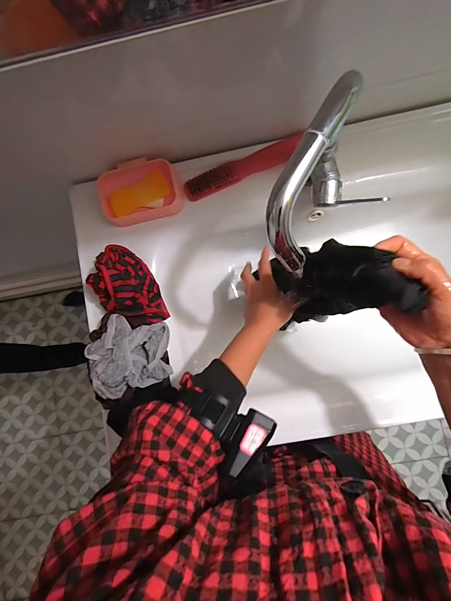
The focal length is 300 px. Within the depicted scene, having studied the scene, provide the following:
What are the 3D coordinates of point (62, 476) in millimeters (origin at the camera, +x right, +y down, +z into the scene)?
(-644, 693, 1201)

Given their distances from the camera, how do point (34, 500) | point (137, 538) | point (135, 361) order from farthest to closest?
point (34, 500) > point (135, 361) > point (137, 538)

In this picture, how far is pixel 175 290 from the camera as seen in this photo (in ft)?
1.725

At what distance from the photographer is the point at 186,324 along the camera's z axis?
0.535 m

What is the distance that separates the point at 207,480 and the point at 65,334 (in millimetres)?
310

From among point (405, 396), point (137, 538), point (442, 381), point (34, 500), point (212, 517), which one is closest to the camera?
point (137, 538)

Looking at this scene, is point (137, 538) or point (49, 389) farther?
point (49, 389)

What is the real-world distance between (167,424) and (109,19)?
497 mm

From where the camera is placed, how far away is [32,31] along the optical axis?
122.7cm

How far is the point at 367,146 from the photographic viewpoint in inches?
20.14

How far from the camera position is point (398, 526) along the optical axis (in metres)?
0.226

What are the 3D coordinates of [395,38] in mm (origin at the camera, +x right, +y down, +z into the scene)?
(303, -468, 544)

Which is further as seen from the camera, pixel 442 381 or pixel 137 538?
pixel 442 381

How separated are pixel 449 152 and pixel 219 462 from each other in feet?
1.819

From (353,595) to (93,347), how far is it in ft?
1.327

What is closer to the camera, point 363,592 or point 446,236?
point 363,592

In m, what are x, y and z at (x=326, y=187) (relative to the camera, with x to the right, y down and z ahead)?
(0.144, -0.162, 0.436)

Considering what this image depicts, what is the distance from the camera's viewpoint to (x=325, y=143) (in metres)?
0.268

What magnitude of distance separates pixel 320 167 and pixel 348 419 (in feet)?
1.218

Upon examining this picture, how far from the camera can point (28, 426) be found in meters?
1.273

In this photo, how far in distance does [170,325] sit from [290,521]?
0.341 metres

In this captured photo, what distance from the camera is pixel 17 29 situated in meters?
1.195

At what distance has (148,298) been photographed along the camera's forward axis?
48.4 centimetres
